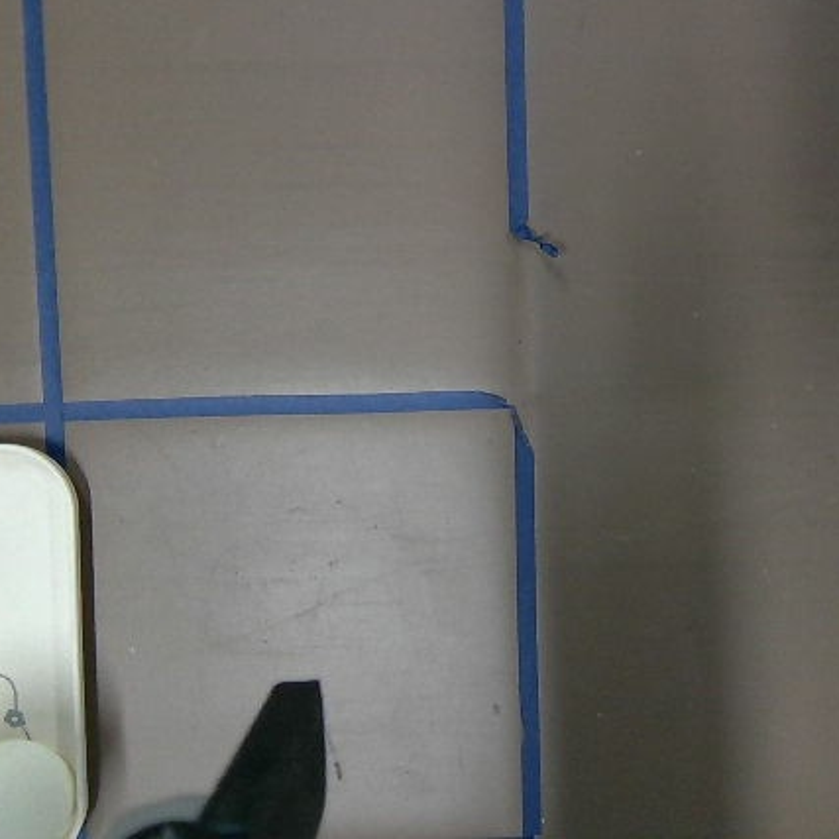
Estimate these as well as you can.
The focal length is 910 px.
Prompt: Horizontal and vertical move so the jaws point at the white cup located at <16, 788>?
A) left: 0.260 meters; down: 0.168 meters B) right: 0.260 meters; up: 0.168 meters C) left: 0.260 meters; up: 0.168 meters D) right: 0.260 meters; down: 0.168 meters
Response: A

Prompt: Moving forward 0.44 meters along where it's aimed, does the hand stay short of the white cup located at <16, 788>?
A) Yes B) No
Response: B

